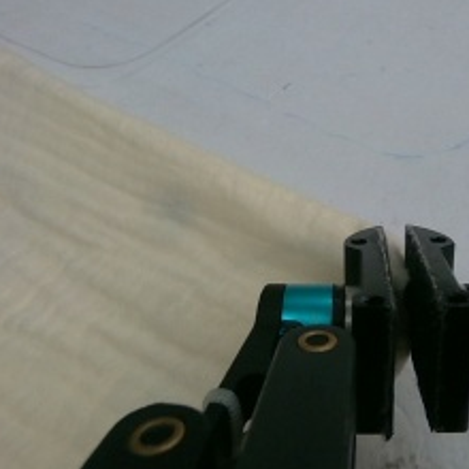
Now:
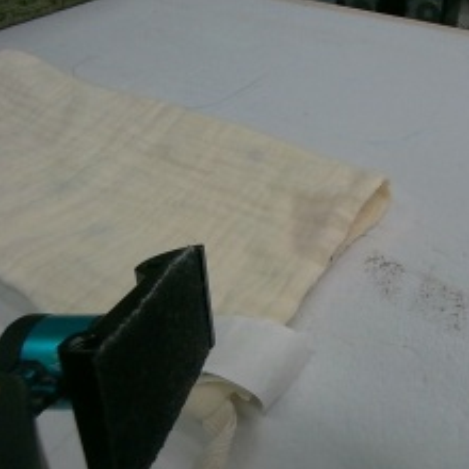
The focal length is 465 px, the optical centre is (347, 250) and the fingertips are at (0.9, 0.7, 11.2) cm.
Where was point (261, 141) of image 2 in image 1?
[187, 172]
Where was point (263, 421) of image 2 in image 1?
out of view
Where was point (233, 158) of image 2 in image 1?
[138, 217]
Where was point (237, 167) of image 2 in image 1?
[144, 238]
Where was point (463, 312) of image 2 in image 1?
out of view
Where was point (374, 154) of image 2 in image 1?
[400, 180]
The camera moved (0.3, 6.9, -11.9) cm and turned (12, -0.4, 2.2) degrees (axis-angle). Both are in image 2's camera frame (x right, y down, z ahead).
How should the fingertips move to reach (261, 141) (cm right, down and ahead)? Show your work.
In image 1: (187, 172)
Lens distortion: small
With the camera's turn undone = (187, 172) rotated by (-12, 0.4, -2.2) degrees = (191, 276)
Shift in y = 276 - 141 = 135 px
Pixels from centre = 276 - 250 = 26 px
Depth = (focal length · move down - pixels from centre · move ahead) / shift = (465 · 6.9 - 26 · (-11.9)) / 135 = (3208.5 - (-309.4)) / 135 = 3517.9 / 135 = 26.1 cm
Right of the camera = (x - centre x) · depth / focal length = (261 - 347) · 26.1 / 465 = -4.8 cm
Down from the camera = (y - centre y) · depth / focal length = (141 - 250) · 26.1 / 465 = -6.1 cm
From the fingertips = (right, down, depth) - fingertips = (-4.8, -6.1, 26.1) - (0.9, 0.7, 11.2) = (-5.7, -6.8, 14.9) cm
Between the fingers? no
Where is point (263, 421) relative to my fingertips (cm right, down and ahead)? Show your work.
In image 1: out of view, so can't triangulate
Depth ≈ 15.6 cm
Right of the camera = (x - centre x) · depth / focal length = (263 - 347) · 15.6 / 465 = -2.8 cm
Down from the camera = (y - centre y) · depth / focal length = (421 - 250) · 15.6 / 465 = 5.7 cm
From the fingertips = (right, down, depth) - fingertips = (-2.8, 5.7, 15.6) - (0.9, 0.7, 11.2) = (-3.7, 5.0, 4.4) cm
Between the fingers? no
